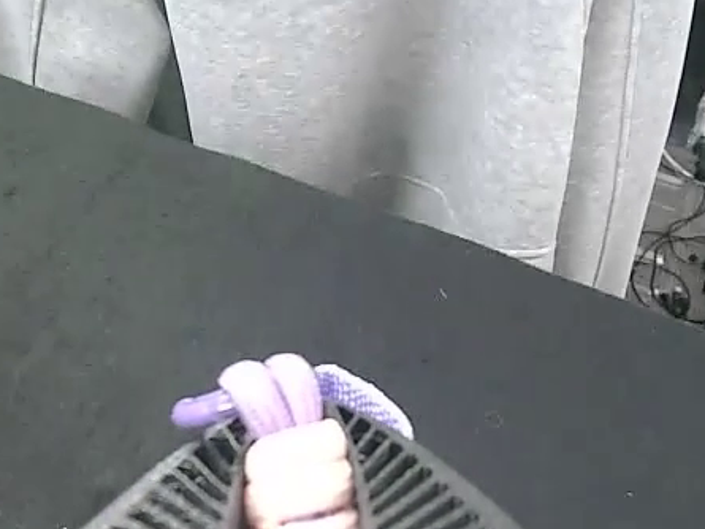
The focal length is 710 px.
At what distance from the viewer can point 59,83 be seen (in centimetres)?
36.0

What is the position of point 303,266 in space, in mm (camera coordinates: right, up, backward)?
(-21, -1, -299)

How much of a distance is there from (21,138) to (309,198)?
127mm

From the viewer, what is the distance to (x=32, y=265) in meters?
0.29

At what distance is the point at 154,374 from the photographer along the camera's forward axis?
27.7 cm

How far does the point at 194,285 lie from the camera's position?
11.49 inches

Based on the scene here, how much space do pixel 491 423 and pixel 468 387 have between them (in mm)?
17

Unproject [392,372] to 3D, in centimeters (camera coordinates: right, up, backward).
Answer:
(1.6, -4.3, -28.2)

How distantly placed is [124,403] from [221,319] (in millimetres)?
48

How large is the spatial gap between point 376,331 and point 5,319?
0.14 metres

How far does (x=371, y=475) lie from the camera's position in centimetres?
11.0

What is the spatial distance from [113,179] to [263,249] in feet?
0.24

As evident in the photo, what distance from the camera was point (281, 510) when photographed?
0.348 ft

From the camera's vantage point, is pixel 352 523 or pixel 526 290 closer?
pixel 352 523

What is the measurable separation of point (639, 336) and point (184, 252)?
19.3 cm

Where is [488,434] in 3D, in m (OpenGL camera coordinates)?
(0.053, -0.066, -0.274)

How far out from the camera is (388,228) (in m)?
0.31

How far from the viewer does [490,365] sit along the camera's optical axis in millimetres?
287

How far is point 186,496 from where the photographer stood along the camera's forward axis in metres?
0.10

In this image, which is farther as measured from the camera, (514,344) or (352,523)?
(514,344)

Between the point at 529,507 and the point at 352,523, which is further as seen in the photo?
the point at 529,507
